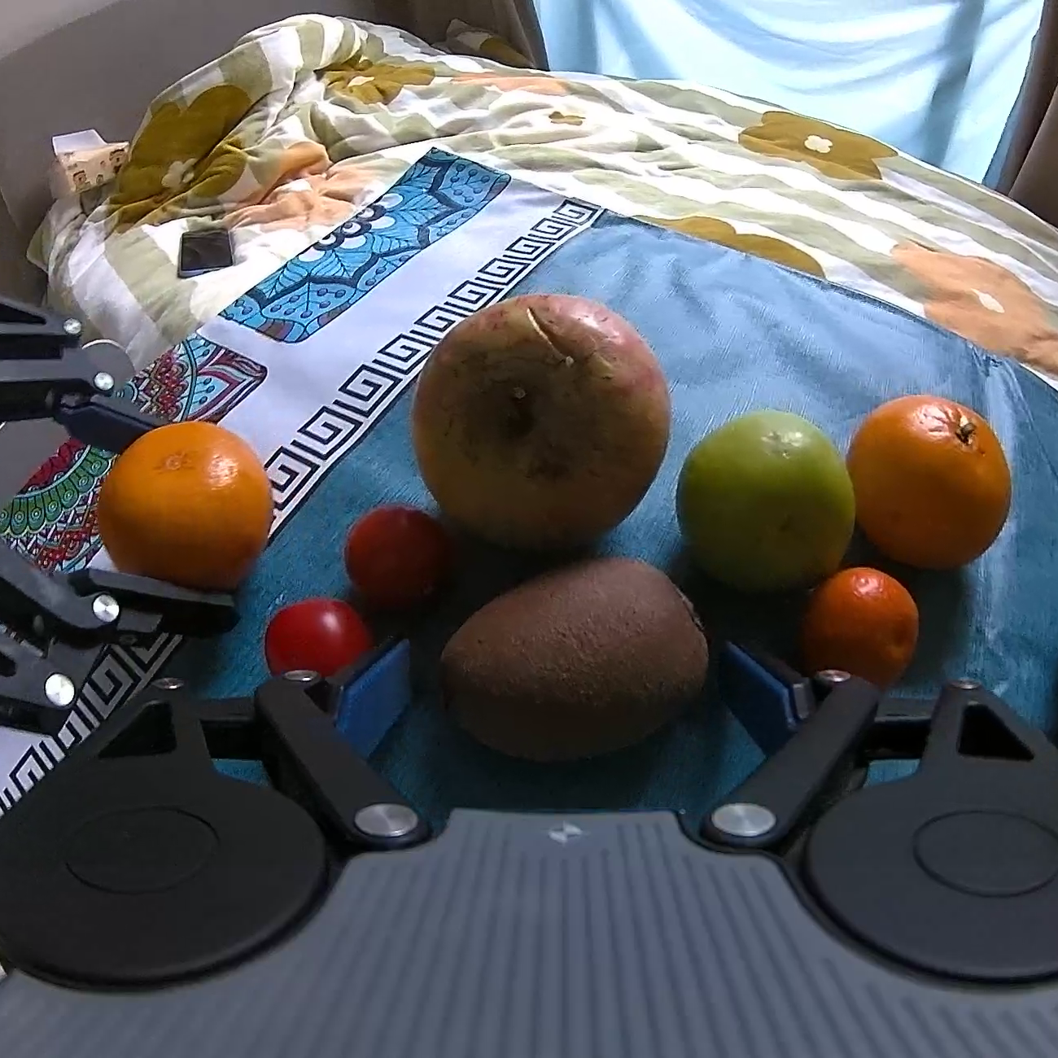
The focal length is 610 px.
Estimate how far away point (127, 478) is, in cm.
14.0
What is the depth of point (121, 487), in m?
0.139
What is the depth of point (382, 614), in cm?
17.5
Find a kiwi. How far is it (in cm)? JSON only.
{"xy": [592, 655], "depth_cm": 13.4}
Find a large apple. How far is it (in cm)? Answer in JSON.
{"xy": [543, 405], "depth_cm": 14.7}
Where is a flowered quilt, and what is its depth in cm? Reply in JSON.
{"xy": [294, 130], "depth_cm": 78.6}
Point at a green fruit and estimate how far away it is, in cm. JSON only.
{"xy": [764, 494], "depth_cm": 15.4}
